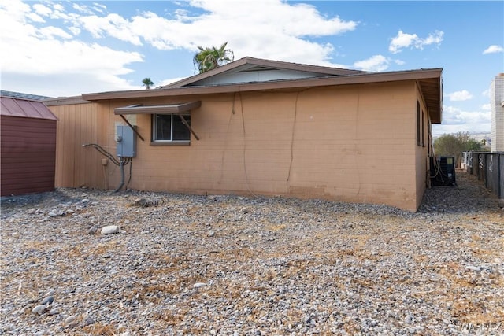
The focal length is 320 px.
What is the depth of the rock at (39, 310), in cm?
261.9
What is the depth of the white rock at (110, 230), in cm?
497.3
